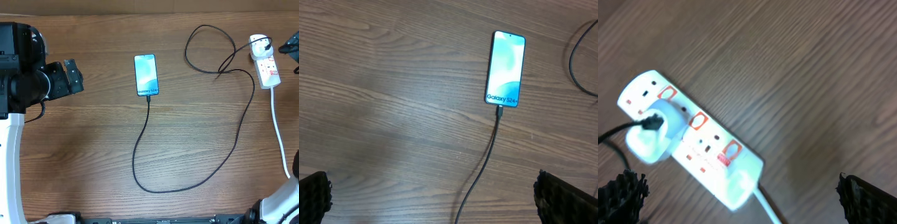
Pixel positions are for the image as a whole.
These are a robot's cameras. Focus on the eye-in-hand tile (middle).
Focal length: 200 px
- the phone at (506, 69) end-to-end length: 15.7cm
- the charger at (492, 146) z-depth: 42.7cm
